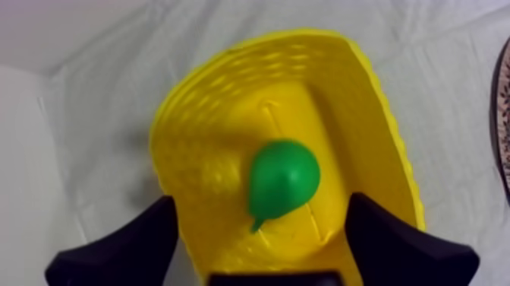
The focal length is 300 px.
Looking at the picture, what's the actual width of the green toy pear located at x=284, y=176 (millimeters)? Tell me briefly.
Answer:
It measures about 77 millimeters.
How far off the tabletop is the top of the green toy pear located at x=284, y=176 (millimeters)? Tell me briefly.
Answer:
It reaches 51 millimeters.
